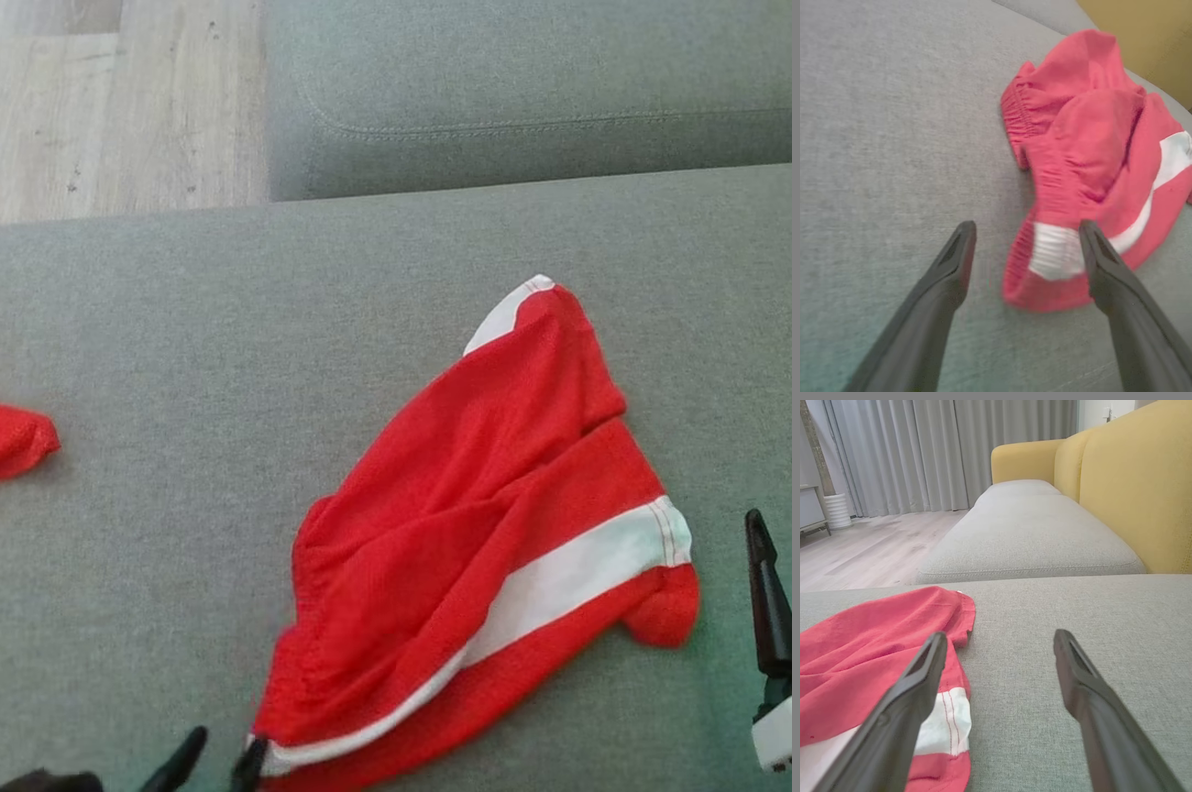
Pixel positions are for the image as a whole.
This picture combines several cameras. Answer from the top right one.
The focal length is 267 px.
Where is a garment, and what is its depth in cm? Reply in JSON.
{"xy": [1097, 147], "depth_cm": 15.6}
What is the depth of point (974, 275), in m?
0.126
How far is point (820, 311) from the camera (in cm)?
9.1
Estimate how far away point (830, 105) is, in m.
0.127
